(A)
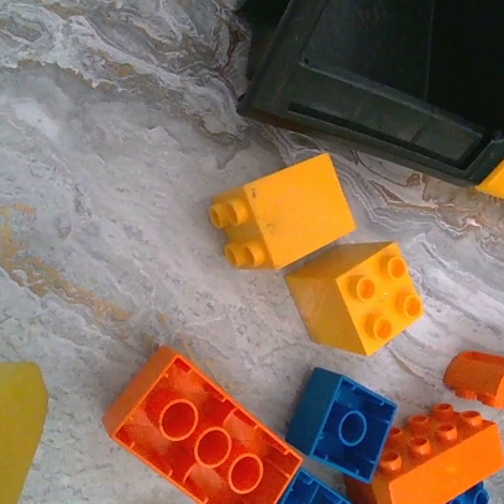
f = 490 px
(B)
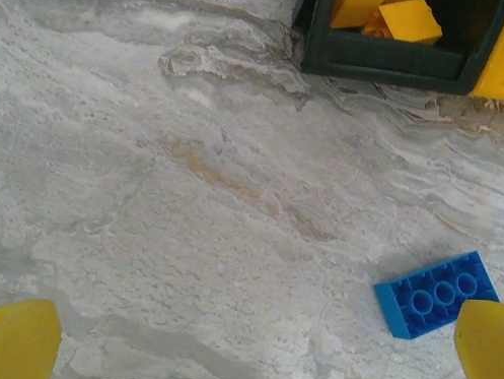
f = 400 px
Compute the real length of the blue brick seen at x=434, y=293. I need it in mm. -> It's 68 mm long.
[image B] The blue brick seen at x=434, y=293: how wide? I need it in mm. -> Just about 32 mm.
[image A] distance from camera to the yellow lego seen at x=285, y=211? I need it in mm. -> Around 172 mm.
